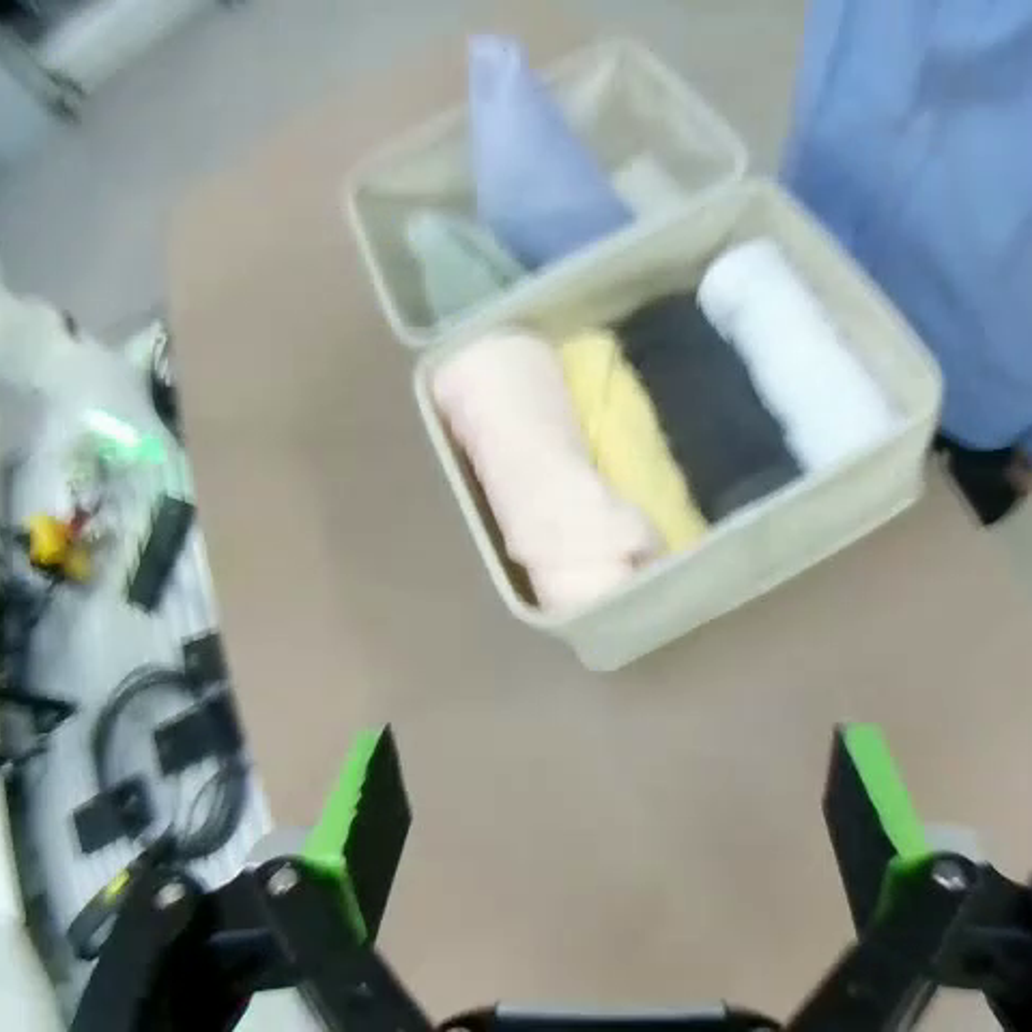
### Is the pink roll at pixel 499,392 more than 4cm in width? (Y/N)
Y

### depth of the pink roll at pixel 499,392
Answer in a sentence.
Along the camera's viewing axis, the pink roll at pixel 499,392 is 49.2cm out.

